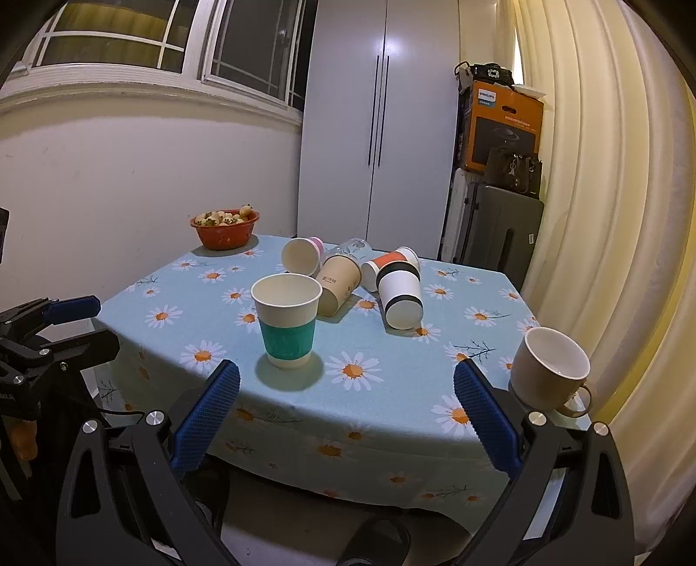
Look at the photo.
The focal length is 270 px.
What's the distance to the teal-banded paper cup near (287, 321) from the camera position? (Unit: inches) 9.9 inches
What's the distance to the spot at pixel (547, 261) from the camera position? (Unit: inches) 39.0 inches
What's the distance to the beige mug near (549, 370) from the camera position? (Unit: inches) 8.0 inches
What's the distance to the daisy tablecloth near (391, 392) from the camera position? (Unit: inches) 10.6 inches
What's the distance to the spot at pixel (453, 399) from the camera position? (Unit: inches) 10.2 inches
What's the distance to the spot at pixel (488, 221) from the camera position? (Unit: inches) 43.7 inches
